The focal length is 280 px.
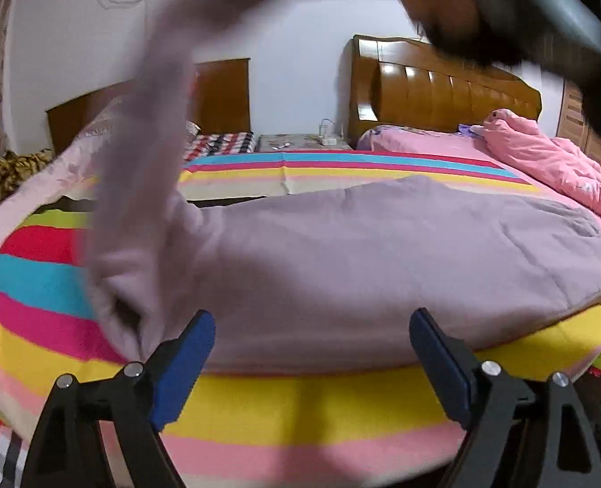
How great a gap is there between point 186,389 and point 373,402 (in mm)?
118

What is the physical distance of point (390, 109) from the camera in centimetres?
142.9

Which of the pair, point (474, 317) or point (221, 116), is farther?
point (221, 116)

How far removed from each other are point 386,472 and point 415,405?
4.9 cm

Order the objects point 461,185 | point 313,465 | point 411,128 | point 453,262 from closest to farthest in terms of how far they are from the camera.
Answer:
point 313,465, point 453,262, point 461,185, point 411,128

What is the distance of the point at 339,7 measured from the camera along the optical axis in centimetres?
118.1

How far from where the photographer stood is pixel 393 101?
1404 millimetres

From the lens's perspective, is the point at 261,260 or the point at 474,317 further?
the point at 261,260

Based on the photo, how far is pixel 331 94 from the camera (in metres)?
1.515

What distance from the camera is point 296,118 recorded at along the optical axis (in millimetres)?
1573

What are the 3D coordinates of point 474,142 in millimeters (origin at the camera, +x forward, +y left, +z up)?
(1292, -1011, 592)

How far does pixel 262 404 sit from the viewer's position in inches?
5.75

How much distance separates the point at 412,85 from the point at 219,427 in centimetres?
178.5

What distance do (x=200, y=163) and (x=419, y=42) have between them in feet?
5.442

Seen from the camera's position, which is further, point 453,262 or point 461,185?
point 461,185

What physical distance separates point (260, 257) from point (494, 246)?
0.859 feet

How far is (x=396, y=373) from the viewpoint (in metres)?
0.161

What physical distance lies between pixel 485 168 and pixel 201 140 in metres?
1.370

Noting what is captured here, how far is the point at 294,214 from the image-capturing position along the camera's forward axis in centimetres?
29.4

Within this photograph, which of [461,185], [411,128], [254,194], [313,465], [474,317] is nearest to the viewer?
[313,465]

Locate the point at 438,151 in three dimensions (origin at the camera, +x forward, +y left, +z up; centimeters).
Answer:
(104.6, -60.0, 40.4)

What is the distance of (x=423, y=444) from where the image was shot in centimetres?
11.4

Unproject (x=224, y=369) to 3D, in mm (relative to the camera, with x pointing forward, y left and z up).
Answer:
(166, 51, -84)
